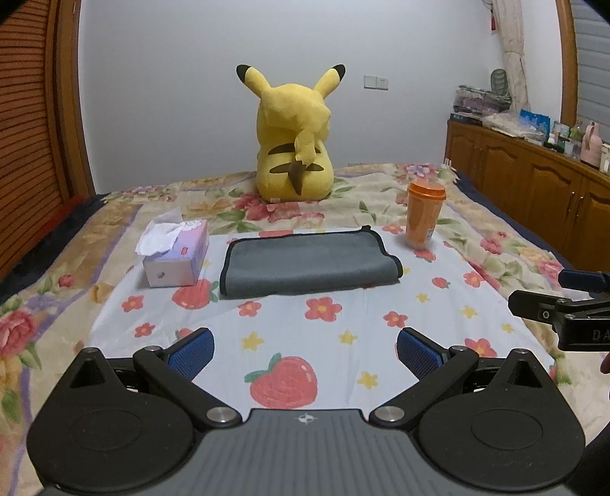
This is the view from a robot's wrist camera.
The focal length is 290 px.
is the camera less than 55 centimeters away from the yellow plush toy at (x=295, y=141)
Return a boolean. false
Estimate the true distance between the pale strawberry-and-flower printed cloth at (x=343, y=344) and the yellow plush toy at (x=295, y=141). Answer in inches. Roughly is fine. 22 inches
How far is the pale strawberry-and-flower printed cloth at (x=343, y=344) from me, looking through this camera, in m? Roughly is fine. 0.35 meters
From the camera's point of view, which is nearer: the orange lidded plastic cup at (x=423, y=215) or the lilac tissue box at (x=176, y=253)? the lilac tissue box
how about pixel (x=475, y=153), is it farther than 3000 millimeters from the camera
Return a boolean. false
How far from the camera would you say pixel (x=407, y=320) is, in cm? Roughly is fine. 38 centimeters
